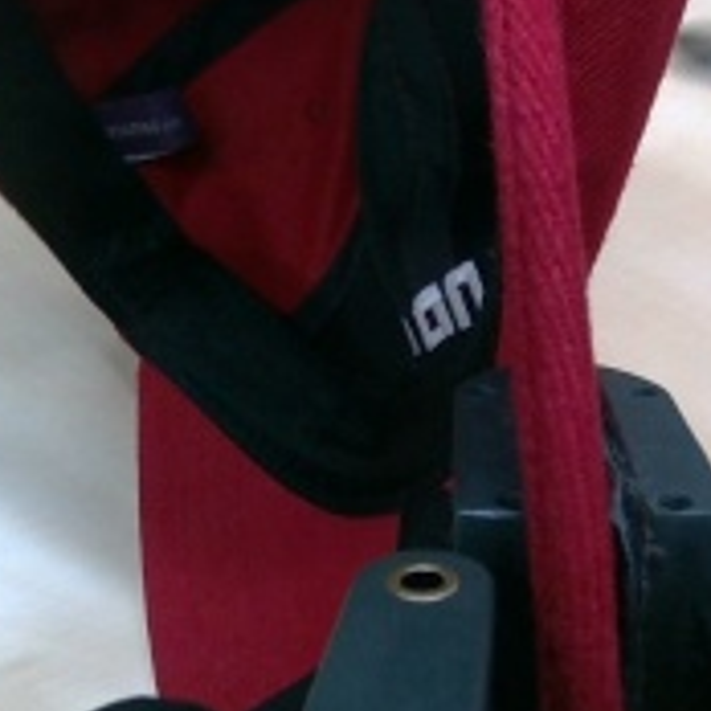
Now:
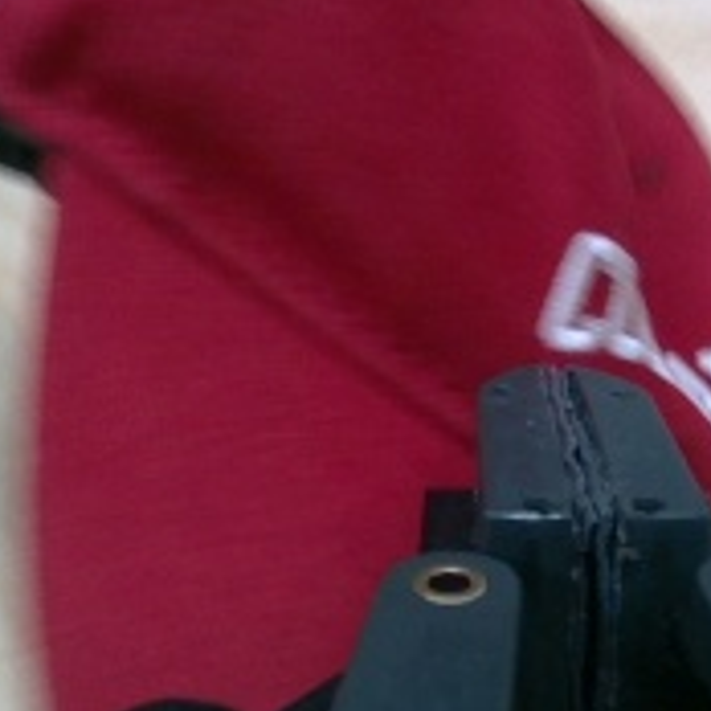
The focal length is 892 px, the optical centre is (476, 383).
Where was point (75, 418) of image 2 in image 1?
moved
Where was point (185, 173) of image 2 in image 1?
moved
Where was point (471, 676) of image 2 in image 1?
on the gripper
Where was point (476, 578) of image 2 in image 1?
on the gripper
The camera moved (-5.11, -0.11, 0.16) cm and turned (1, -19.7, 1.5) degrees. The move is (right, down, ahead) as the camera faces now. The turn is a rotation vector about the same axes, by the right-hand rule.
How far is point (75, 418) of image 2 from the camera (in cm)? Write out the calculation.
Same point in image 1: it moved, so can't triangulate
Depth by eye ≈ 10.6 cm
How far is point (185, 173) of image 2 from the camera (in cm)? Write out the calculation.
Same point in image 1: it moved, so can't triangulate
Depth by eye ≈ 12.1 cm
